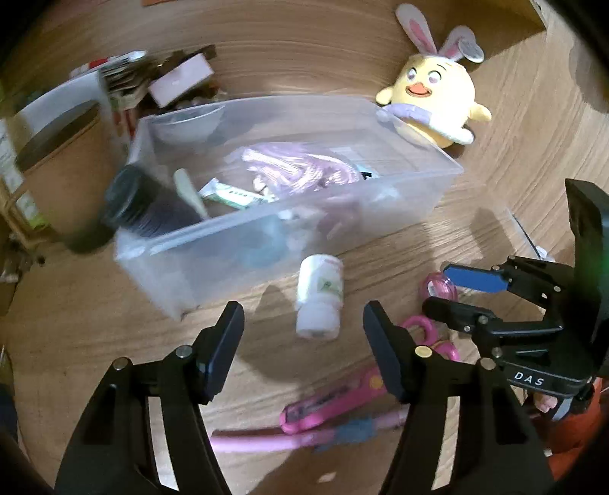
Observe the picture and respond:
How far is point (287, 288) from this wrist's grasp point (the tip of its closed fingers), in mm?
35

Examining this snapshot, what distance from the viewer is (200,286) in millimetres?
125

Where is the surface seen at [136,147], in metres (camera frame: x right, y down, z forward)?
(-0.116, -0.069, 0.120)

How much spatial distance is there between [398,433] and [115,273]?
23.9 centimetres

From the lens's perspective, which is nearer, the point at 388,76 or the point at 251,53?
the point at 251,53

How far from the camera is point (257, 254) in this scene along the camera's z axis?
0.421ft

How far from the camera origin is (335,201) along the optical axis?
121mm

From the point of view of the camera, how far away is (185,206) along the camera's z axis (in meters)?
0.09

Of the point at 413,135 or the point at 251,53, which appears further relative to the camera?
the point at 251,53

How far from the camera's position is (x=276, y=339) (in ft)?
0.46

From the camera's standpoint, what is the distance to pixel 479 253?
0.21m

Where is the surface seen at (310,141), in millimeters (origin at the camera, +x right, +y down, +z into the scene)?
(8, -130, 266)

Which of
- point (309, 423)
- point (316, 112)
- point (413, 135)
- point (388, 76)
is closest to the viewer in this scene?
point (309, 423)

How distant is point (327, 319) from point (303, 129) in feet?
0.71

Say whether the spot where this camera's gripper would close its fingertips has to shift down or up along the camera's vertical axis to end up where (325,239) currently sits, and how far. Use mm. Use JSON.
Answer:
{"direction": "up", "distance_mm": 40}

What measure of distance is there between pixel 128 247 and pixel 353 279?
0.15m

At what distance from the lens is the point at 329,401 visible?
113 millimetres

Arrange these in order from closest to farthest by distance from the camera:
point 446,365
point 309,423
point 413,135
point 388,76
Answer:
point 446,365
point 309,423
point 413,135
point 388,76

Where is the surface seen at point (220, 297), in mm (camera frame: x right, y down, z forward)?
(-57, 34, 148)

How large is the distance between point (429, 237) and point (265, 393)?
20.5 cm

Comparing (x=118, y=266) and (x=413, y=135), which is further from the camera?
(x=413, y=135)

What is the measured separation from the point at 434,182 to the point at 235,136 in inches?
7.67

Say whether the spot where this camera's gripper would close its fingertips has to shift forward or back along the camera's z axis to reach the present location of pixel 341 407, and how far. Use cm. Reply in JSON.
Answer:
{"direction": "back", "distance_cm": 2.1}

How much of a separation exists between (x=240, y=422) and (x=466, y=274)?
197 millimetres

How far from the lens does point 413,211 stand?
192mm

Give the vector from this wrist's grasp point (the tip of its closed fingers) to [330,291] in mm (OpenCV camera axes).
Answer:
(15, -9, 3)

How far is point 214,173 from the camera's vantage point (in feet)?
0.75
